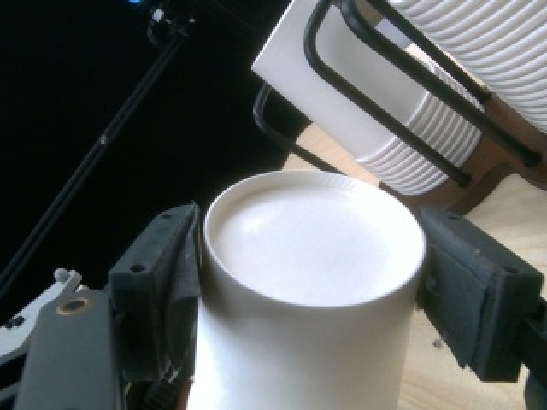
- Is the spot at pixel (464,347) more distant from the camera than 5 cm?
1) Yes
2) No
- 1) Yes
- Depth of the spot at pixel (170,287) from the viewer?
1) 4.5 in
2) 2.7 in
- 2) 2.7 in
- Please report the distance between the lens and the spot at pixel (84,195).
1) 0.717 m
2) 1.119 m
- 2) 1.119 m
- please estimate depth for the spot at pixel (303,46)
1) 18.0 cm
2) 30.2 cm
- 1) 18.0 cm
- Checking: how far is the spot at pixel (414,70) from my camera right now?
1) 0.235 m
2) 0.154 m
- 2) 0.154 m
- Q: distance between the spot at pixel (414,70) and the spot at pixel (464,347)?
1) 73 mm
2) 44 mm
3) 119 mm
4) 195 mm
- 3) 119 mm
